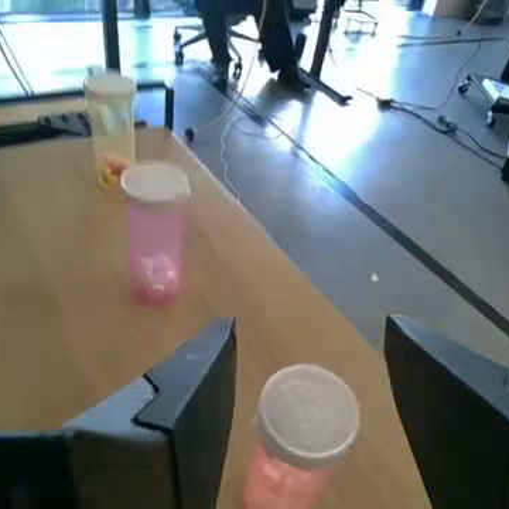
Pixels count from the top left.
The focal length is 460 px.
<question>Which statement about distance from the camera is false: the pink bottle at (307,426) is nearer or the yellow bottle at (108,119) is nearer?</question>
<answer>The yellow bottle is nearer</answer>
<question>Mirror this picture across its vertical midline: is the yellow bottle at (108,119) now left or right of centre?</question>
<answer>Right</answer>
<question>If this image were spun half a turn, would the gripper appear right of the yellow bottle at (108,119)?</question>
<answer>No</answer>
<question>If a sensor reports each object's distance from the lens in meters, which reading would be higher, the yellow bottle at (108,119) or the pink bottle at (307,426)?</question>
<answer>The yellow bottle</answer>
